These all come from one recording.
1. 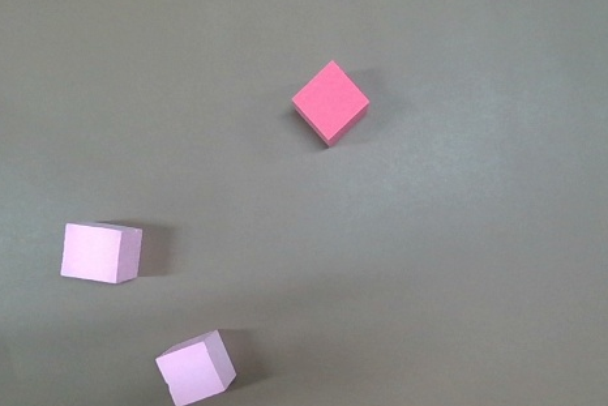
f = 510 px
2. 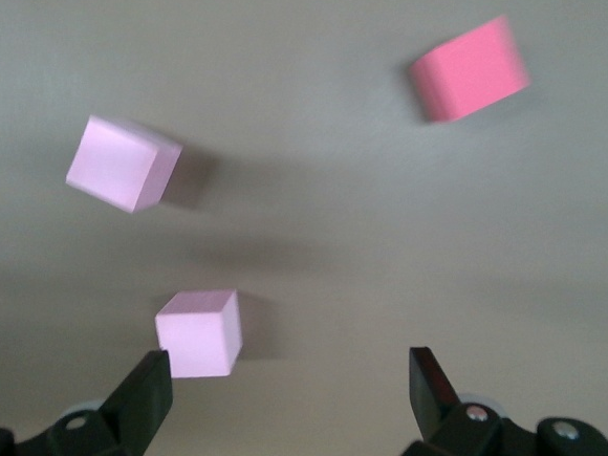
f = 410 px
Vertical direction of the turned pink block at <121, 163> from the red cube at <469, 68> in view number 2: down
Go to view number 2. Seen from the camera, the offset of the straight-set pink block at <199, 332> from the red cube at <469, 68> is 22.7 centimeters left, 22.3 centimeters down and 3.6 centimeters forward.
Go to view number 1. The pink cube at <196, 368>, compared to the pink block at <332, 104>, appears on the left side in the image.
